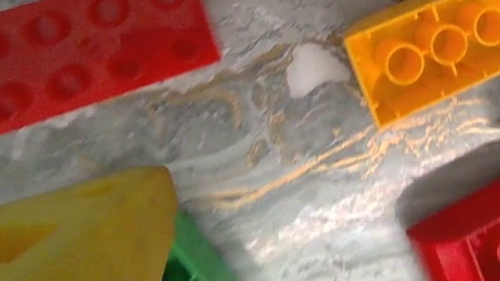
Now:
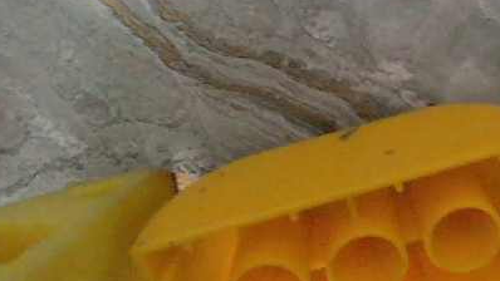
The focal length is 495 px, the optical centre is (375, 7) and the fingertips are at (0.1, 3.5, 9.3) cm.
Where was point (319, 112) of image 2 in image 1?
out of view
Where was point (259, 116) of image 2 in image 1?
out of view
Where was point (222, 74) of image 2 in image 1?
out of view
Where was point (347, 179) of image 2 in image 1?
out of view
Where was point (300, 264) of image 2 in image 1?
[417, 46]
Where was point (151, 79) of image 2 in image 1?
out of view
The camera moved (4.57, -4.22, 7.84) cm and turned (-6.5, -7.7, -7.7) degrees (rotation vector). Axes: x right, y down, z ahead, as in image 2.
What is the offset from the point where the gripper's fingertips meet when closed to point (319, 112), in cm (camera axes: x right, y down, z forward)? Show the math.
In image 1: out of view, so can't triangulate
Estimated depth ~ 9.3 cm
Right of the camera = (x - centre x) * depth / focal length = (319 - 375) * 9.3 / 495 = -1.1 cm
Down from the camera = (y - centre y) * depth / focal length = (112 - 7) * 9.3 / 495 = 2.0 cm
Offset = (right, down, depth) - fingertips = (-1.1, 2.0, 9.3) - (0.1, 3.5, 9.3) = (-1.2, -1.5, 0.0) cm
Would the fingertips close on that exact spot? maybe
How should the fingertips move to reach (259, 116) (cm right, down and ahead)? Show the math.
In image 1: out of view, so can't triangulate
Estimated depth ~ 9.2 cm
Right of the camera = (x - centre x) * depth / focal length = (259 - 375) * 9.2 / 495 = -2.2 cm
Down from the camera = (y - centre y) * depth / focal length = (116 - 7) * 9.2 / 495 = 2.0 cm
Offset = (right, down, depth) - fingertips = (-2.2, 2.0, 9.2) - (0.1, 3.5, 9.3) = (-2.3, -1.5, -0.1) cm
Would the fingertips close on that exact spot? maybe
